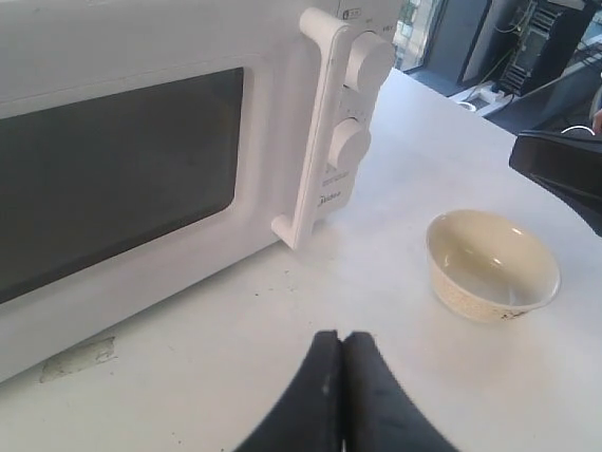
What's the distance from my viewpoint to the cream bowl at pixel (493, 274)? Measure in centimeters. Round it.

Around 51 cm.

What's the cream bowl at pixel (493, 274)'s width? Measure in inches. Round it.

Around 5 in.

